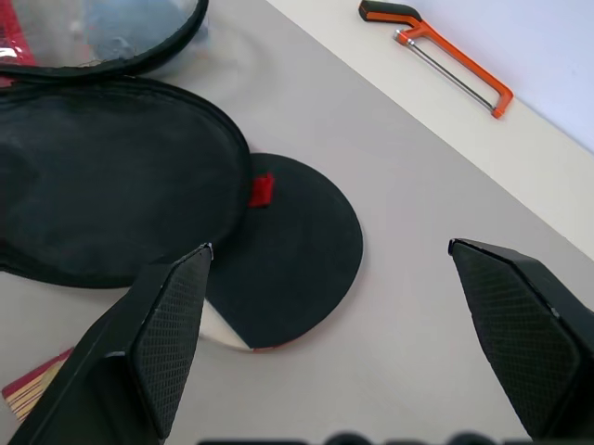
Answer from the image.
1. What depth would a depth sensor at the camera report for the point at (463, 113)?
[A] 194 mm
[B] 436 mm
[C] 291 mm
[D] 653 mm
B
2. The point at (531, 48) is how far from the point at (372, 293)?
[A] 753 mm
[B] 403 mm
B
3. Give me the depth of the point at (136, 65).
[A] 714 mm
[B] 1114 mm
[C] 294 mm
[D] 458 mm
C
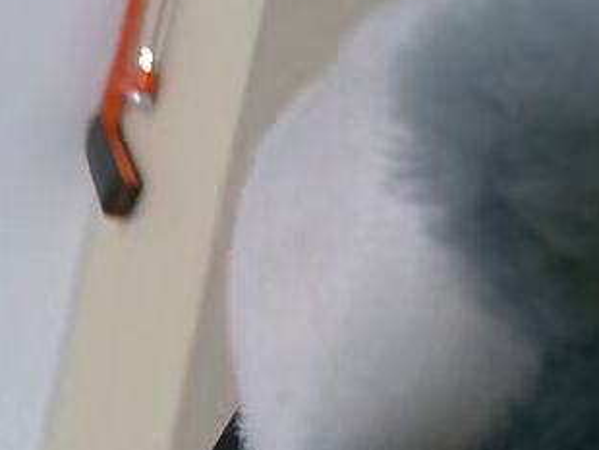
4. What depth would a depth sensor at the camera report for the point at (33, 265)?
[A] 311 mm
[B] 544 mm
B
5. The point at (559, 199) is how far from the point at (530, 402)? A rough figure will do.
17 mm
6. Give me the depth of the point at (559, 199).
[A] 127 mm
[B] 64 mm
B
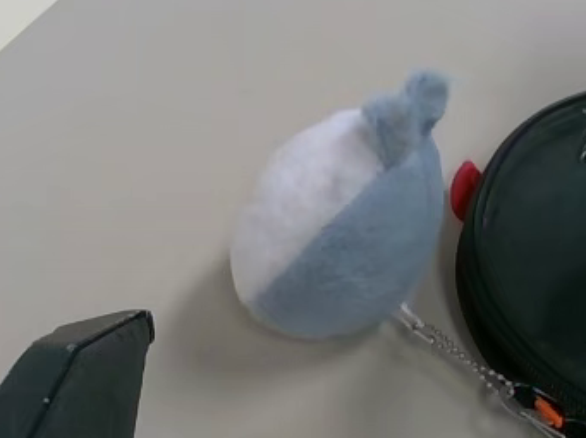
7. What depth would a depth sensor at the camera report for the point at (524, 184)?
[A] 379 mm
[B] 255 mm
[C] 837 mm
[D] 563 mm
B
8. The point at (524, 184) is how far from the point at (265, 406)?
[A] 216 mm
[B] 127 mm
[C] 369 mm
B
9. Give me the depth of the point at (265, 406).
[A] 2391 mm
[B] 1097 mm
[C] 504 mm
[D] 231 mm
D
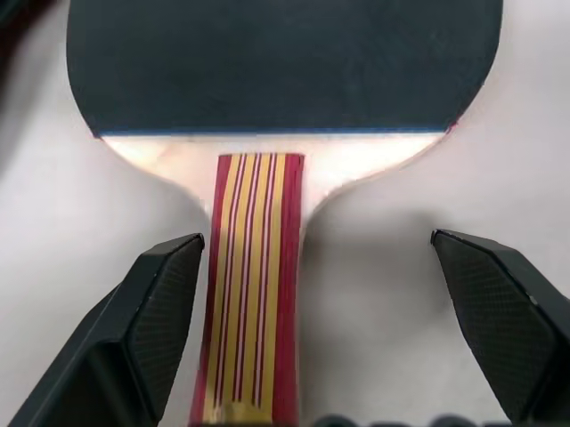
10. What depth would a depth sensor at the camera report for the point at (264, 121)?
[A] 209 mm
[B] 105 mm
B
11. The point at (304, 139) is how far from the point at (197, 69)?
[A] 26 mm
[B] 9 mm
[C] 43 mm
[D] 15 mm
C
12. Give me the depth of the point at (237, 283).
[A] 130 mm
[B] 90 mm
B
